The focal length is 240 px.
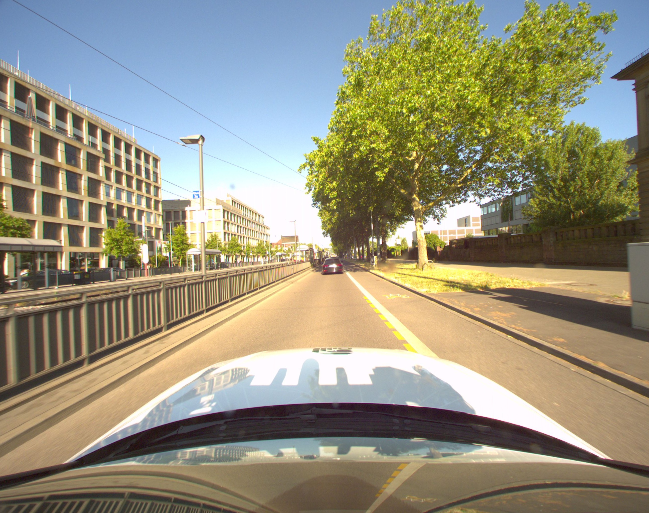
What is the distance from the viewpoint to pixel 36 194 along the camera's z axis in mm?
29756

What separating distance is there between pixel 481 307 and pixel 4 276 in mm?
22836

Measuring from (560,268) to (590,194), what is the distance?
1932 centimetres

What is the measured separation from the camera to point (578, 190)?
28944 millimetres

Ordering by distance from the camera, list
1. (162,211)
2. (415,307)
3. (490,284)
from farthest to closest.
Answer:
1. (162,211)
2. (490,284)
3. (415,307)

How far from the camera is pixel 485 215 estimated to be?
258ft

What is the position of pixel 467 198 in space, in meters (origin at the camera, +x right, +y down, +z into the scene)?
(12.90, -5.22, 22.67)

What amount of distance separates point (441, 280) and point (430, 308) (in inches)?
204

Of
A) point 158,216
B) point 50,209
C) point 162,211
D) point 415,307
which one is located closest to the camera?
point 415,307

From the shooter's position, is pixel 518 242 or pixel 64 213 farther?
pixel 64 213

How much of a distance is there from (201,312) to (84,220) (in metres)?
44.2

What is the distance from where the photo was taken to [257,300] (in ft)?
27.1

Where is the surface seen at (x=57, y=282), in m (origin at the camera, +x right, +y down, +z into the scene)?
(-16.38, 1.65, 14.68)

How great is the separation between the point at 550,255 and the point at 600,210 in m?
16.0

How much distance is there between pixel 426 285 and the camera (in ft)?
34.6

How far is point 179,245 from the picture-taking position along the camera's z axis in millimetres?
45782

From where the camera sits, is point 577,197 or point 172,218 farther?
point 172,218

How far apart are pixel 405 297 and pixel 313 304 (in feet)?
11.2

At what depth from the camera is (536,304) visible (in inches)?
244

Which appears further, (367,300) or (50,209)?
(50,209)

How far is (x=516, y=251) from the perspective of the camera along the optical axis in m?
20.0

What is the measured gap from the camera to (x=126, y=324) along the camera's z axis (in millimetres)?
3808

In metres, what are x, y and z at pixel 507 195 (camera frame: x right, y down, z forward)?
(15.13, -4.98, 20.60)
